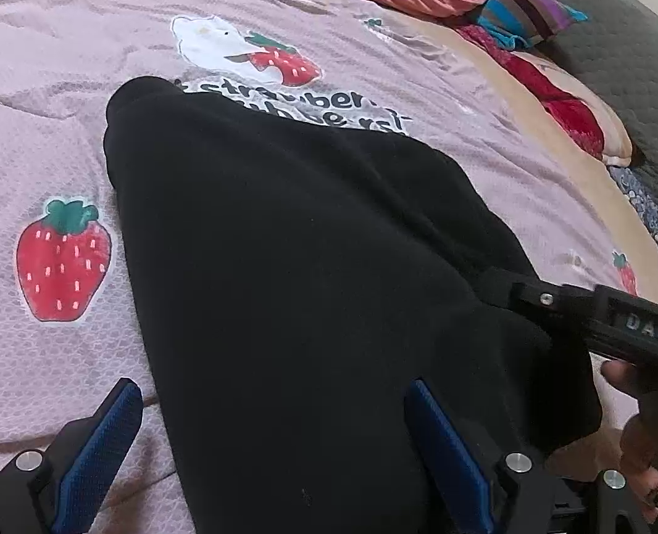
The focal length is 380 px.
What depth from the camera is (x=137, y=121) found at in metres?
0.159

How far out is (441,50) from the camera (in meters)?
0.572

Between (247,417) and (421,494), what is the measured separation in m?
0.058

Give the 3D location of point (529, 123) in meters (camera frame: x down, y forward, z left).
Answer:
(-0.285, 0.647, -0.409)

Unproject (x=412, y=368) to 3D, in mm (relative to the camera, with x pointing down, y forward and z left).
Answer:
(34, 124, -29)

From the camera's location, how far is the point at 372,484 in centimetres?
9.5

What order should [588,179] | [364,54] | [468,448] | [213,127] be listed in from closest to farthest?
[468,448] < [213,127] < [364,54] < [588,179]

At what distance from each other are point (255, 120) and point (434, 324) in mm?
135

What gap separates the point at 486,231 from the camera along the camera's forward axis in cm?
20.0

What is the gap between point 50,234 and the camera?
0.151m

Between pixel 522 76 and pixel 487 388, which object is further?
pixel 522 76

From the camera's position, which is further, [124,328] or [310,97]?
[310,97]

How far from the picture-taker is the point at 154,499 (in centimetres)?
11.1

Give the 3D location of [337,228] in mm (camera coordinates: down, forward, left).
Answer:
(-15, 150, -3)

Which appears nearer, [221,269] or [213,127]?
[221,269]

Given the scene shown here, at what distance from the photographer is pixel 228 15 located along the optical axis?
14.46 inches

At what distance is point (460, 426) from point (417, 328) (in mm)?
48

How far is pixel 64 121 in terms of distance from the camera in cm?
19.0

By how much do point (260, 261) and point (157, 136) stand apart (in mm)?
83

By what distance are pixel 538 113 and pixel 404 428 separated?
0.917 metres

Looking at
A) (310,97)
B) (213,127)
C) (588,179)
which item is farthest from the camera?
(588,179)

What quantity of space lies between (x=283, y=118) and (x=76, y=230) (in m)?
0.126

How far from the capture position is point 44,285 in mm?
137
